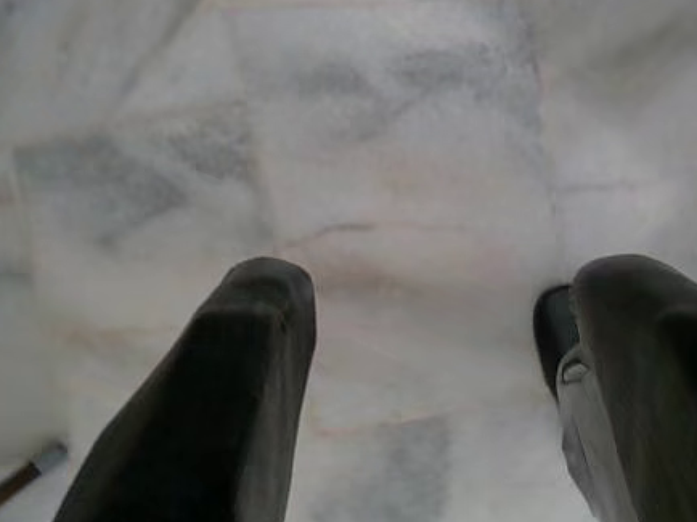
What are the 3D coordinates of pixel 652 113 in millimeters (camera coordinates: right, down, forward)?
(284, -138, 584)

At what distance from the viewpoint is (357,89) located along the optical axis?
0.635 m

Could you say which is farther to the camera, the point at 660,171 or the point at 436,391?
the point at 436,391

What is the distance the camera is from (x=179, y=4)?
2.172 feet

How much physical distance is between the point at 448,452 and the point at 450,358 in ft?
0.312

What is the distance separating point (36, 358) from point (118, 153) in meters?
0.241

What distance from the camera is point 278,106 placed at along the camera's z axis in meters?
0.652

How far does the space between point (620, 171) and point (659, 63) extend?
10.5 cm

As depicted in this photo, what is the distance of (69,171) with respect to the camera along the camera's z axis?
702 mm

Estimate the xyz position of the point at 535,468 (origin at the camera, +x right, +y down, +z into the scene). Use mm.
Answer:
(186, 206, 636)

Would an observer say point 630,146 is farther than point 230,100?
No

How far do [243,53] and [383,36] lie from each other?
0.140 metres

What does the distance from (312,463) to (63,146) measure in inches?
16.38

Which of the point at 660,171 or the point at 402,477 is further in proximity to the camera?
the point at 402,477

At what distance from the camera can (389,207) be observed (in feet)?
2.099

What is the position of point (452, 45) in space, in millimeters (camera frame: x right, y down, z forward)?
(99, -205, 613)

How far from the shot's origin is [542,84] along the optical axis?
600 mm

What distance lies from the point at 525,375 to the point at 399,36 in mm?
351

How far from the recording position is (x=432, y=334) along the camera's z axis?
2.107 feet

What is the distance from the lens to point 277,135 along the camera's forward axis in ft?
2.149

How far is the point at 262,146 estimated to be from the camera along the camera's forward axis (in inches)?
25.95
